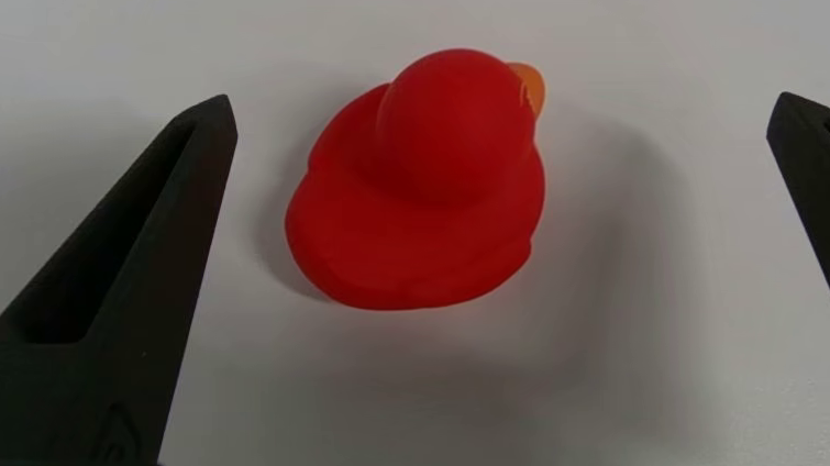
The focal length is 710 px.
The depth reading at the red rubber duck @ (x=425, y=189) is 0.12 m.
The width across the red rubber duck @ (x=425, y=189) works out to 0.05 m.
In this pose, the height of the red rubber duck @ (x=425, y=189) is 0.04 m.
